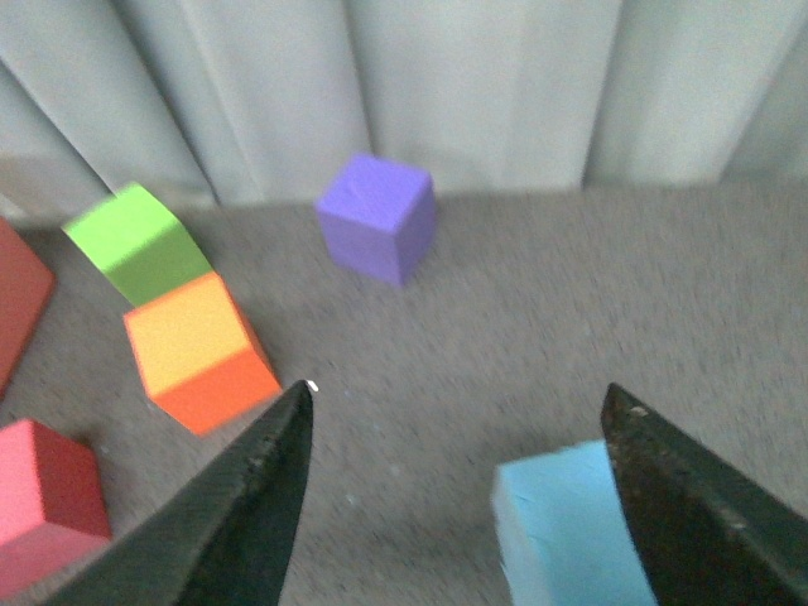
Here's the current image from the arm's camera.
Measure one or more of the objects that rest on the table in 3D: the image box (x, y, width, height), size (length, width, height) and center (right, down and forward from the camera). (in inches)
1. purple cube: [317, 154, 119, 133], [2.6, 2.5, 2.4], [-0.6, -2.2, 14.6] in

